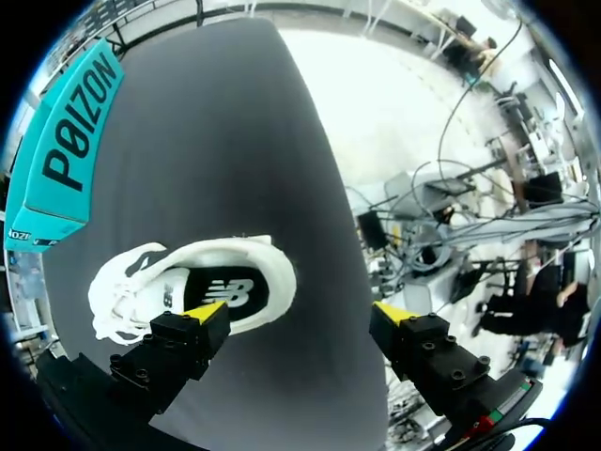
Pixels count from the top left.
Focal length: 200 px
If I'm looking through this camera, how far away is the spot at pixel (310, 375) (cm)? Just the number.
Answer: 22.5
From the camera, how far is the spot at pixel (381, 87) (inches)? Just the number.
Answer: 52.0
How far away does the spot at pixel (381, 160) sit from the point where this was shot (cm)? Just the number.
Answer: 117.9
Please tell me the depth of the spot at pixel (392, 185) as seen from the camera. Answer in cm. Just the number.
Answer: 94.8
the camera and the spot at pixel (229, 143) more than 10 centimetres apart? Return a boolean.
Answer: true
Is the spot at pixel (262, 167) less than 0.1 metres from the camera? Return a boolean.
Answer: false
